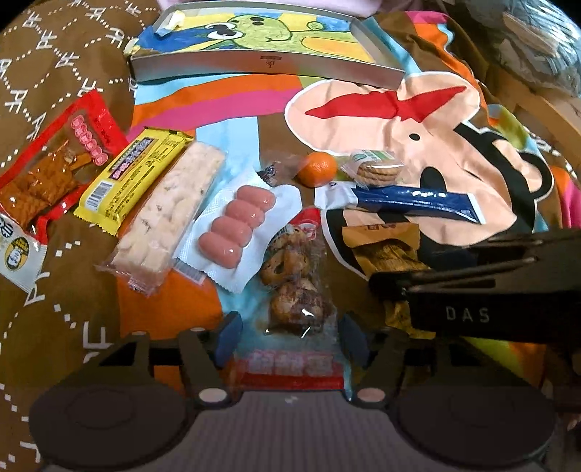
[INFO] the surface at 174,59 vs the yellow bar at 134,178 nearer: yellow bar at 134,178
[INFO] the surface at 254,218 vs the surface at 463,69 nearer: surface at 254,218
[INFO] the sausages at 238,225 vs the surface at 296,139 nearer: sausages at 238,225
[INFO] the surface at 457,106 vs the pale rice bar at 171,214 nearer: pale rice bar at 171,214
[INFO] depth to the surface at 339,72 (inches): 11
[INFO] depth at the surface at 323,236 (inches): 8
